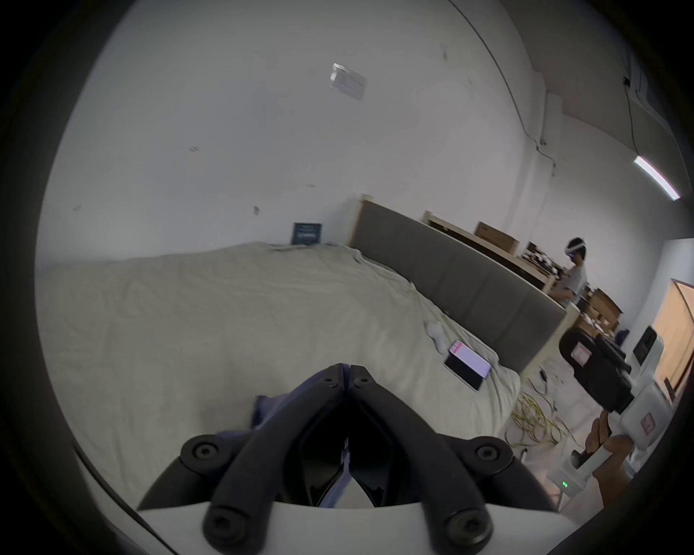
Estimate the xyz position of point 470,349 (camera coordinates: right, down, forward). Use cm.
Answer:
(43.8, 25.6, 62.2)

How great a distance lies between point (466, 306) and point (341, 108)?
1147 mm

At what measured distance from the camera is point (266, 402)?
13.46 inches

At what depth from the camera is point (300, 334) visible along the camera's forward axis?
536 mm

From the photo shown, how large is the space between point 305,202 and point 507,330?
1.114 meters

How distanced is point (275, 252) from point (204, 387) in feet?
2.349

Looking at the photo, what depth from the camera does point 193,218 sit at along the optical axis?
0.757 m

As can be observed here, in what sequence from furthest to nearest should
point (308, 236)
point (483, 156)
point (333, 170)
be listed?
point (483, 156) → point (308, 236) → point (333, 170)

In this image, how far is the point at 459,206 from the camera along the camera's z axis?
1.707m

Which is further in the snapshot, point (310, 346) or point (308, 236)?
point (308, 236)

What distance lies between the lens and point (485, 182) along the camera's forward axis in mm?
1673

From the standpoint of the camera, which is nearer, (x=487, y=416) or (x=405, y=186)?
(x=487, y=416)

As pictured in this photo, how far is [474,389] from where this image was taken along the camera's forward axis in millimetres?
486

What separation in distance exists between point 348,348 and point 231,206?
84.2 cm

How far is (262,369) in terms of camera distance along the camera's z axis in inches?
16.11

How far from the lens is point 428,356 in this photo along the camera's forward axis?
0.580 meters

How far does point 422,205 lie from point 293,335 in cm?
144.0

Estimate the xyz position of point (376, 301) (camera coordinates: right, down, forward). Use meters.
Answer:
(0.106, 0.086, 0.758)

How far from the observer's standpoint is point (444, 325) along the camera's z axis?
2.321 ft

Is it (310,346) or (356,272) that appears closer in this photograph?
(310,346)

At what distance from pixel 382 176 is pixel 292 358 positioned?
47.22 inches

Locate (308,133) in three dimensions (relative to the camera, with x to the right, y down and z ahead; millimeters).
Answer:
(-198, -740, 868)

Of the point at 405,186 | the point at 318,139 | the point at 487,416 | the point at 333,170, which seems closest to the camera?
the point at 487,416
